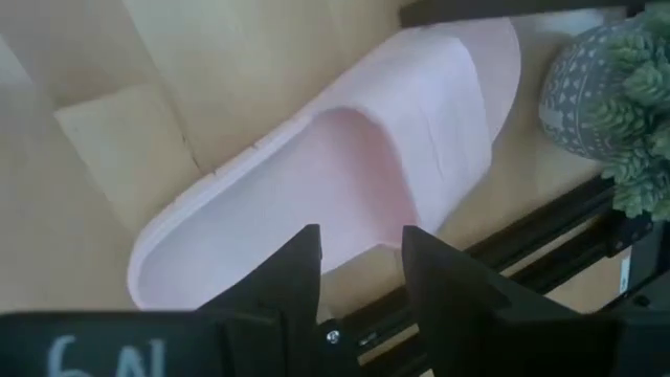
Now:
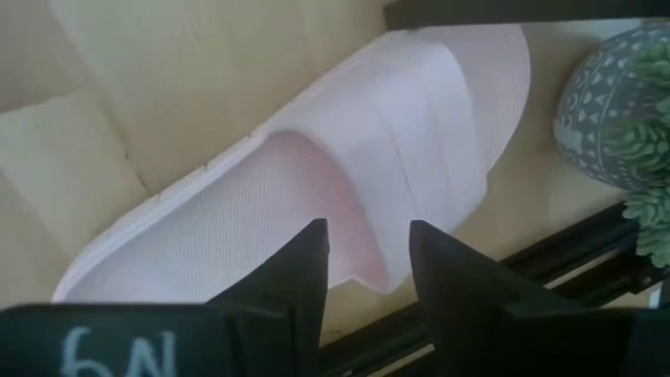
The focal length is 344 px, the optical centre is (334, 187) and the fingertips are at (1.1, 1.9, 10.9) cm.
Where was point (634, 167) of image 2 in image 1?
[607, 137]
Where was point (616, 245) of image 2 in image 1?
[594, 212]
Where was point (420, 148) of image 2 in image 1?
[443, 122]
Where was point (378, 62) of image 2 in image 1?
[405, 50]
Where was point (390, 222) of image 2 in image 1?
[422, 183]
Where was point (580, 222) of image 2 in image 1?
[563, 195]
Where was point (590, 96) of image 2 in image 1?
[568, 81]
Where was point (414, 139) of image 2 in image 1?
[439, 115]
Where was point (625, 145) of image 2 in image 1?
[600, 116]
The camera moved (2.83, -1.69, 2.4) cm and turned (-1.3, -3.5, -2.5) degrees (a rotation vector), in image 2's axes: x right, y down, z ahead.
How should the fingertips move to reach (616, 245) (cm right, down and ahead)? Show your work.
Same point in image 1: (594, 212)
Lens distortion: small
Without the rotation = (594, 212) rotated by (1.3, 3.5, 2.5) degrees = (627, 218)
Shift in y = 218 - 245 = -27 px
Pixels from centre = 218 - 187 = 31 px
Depth = (focal length * move down - pixels from centre * move ahead) / shift = (344 * (-1.69) - 31 * 2.4) / (-27) = (-581.36 - 74.4) / (-27) = -655.76 / (-27) = 24.3 cm
Right of the camera ~ 20.2 cm
Down from the camera ~ 4.1 cm
From the fingertips = (right, down, depth) - fingertips = (20.2, 4.1, 24.3) - (1.1, 1.9, 10.9) = (19.1, 2.2, 13.4) cm
Is that point where the fingertips would close? no
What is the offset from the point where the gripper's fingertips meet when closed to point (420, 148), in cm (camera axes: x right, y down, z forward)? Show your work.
Same point in image 1: (443, 122)
Lens distortion: small
Without the rotation = (443, 122) rotated by (1.3, 3.5, 2.5) degrees = (470, 118)
Shift in x = 470 - 420 = 50 px
Pixels from centre = 470 - 334 = 136 px
Depth = (focal length * move right - pixels from centre * move ahead) / shift = (344 * 2.83 - 136 * 2.4) / 50 = (973.52 - 326.4) / 50 = 647.12 / 50 = 12.9 cm
Right of the camera = (x - centre x) * depth / focal length = (420 - 334) * 12.9 / 344 = 3.2 cm
Down from the camera = (y - centre y) * depth / focal length = (148 - 187) * 12.9 / 344 = -1.5 cm
From the fingertips = (right, down, depth) - fingertips = (3.2, -1.5, 12.9) - (1.1, 1.9, 10.9) = (2.1, -3.4, 2.0) cm
Is that point where the fingertips would close? no
